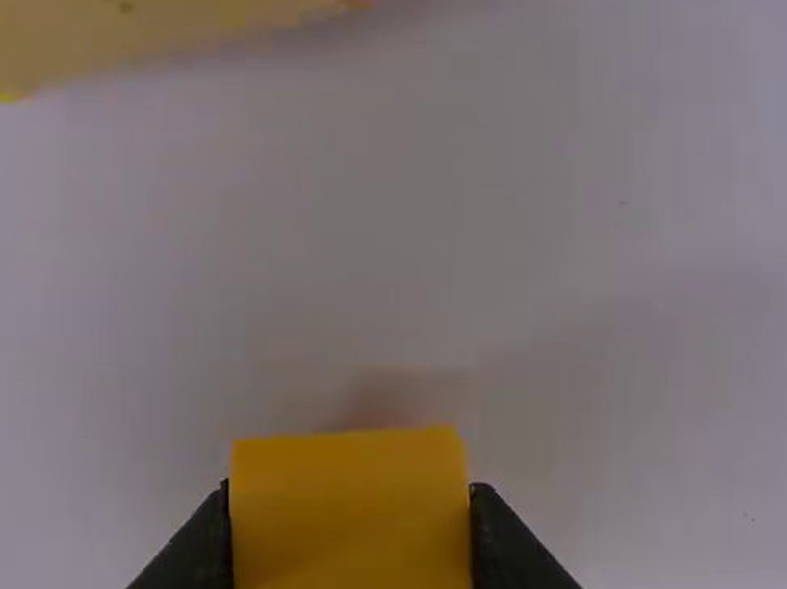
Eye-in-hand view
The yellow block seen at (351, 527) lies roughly 0.5 inches from the fingertips.
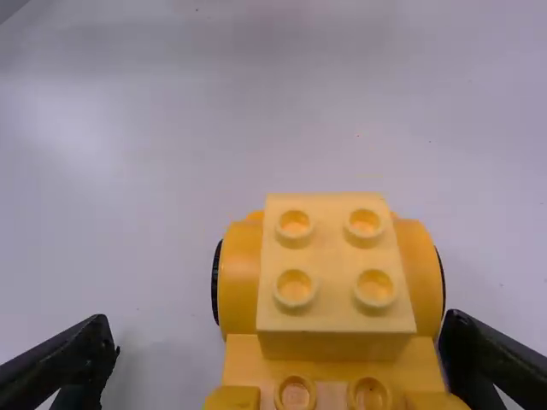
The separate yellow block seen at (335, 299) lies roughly 1.3 inches from the fingertips.
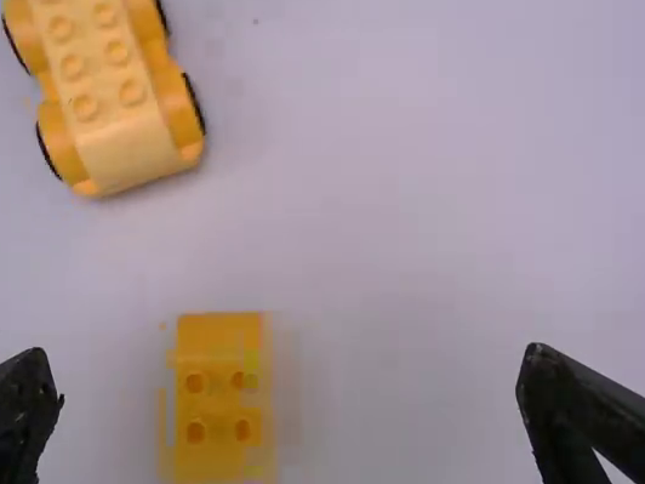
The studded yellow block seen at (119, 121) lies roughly 4.3 inches from the fingertips.
